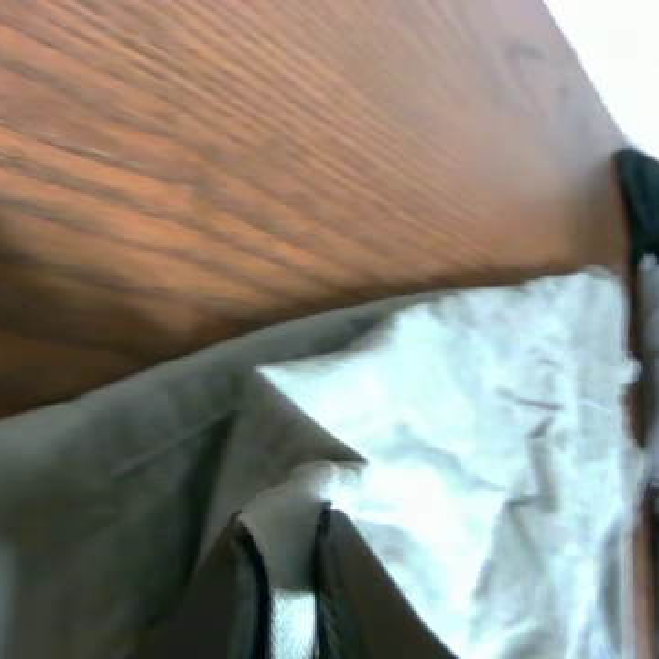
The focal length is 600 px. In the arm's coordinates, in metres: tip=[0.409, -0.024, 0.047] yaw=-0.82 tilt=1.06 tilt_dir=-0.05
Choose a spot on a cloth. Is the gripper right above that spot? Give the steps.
Cloth: at (35, 522)
Where the gripper would land: (106, 517)
Error right in the image ≈ -0.015 m
Error up in the image ≈ 0.000 m
Image right, in the arm's axes = (cos(yaw), sin(yaw)) = (cos(-0.82), sin(-0.82)) = (0.682, -0.731)
Image up, in the arm's axes = (-sin(yaw), cos(yaw)) = (0.731, 0.682)
Move = error right × image right + error up × image up = -0.015 × (0.682, -0.731) + 0.000 × (0.731, 0.682) = (-0.010, 0.011) m
New position = tip + move = (0.409, -0.024) + (-0.010, 0.011) = (0.399, -0.013) m
Distance to move = √((-0.010)² + 0.011²) = 0.015 m
Lined up (within 0.02 m)? 0.015 < 0.02, so yes
